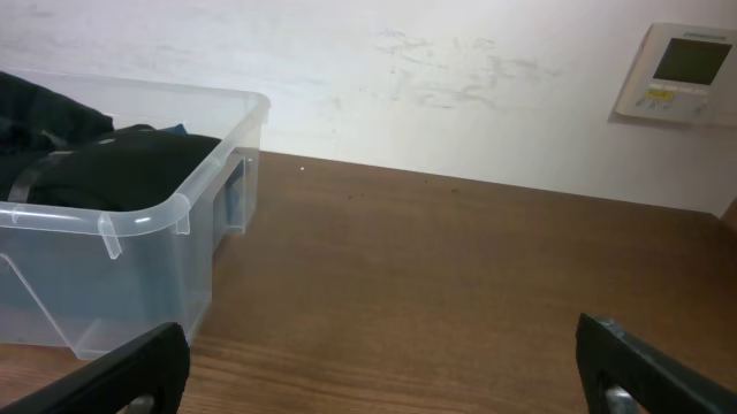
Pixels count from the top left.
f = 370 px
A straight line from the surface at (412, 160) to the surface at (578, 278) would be thirty centimetres long.
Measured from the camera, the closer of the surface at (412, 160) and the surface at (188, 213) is the surface at (188, 213).
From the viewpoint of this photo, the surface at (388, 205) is fifty-two centimetres away.
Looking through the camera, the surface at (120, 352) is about seven centimetres away.
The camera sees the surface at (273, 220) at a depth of forty-five centimetres.
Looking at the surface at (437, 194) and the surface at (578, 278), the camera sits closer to the surface at (578, 278).
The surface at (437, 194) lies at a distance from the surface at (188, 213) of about forty centimetres.
